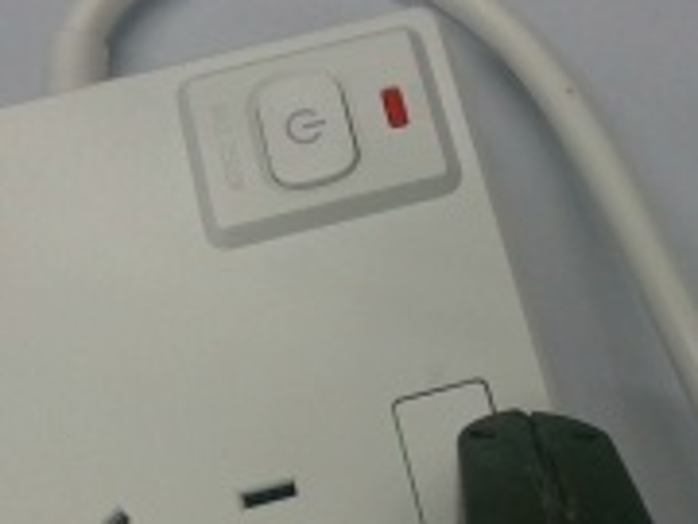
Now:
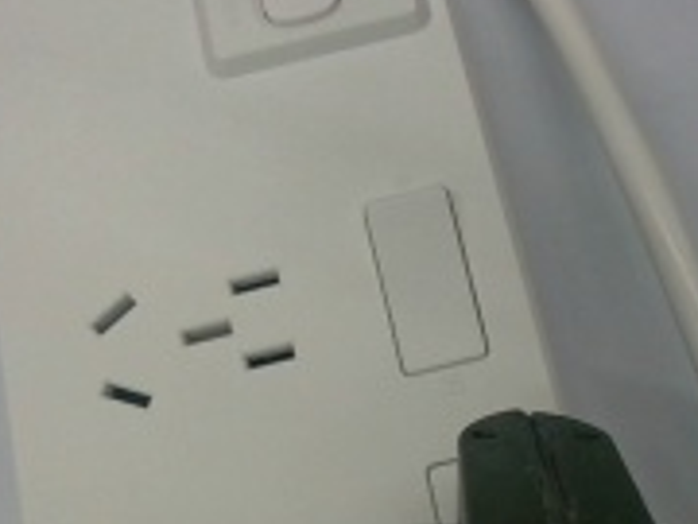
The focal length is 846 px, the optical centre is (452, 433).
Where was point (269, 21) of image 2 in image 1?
[279, 184]
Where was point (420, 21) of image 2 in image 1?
[450, 184]
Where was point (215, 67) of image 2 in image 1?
[216, 237]
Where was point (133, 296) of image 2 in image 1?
[124, 511]
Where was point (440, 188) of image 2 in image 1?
[477, 383]
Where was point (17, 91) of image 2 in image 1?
out of view
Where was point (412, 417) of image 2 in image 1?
out of view
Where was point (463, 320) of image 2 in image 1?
out of view
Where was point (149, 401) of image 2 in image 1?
out of view
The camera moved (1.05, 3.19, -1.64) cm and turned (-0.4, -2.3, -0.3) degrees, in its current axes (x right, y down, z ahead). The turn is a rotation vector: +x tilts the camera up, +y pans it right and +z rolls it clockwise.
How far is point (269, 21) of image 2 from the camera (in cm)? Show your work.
Match in image 1: (279, 184)
Lens distortion: small
With the camera's turn undone = (279, 184) rotated by (0.4, 2.3, 0.3) degrees = (315, 179)
Shift in y = 179 - 21 = 158 px
Pixels from centre = 179 - 433 = -254 px
Depth = (focal length · move down - pixels from centre · move ahead) / shift = (846 · 3.19 - (-254) · (-1.64)) / 158 = (2698.74 - 416.56) / 158 = 2282.18 / 158 = 14.4 cm
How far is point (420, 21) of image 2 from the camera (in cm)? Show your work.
Match in image 1: (450, 184)
Lens distortion: small
With the camera's turn undone = (450, 184) rotated by (0.4, 2.3, 0.3) degrees = (485, 177)
Shift in y = 177 - 21 = 156 px
Pixels from centre = 177 - 433 = -256 px
Depth = (focal length · move down - pixels from centre · move ahead) / shift = (846 · 3.19 - (-256) · (-1.64)) / 156 = (2698.74 - 419.84) / 156 = 2278.9 / 156 = 14.6 cm
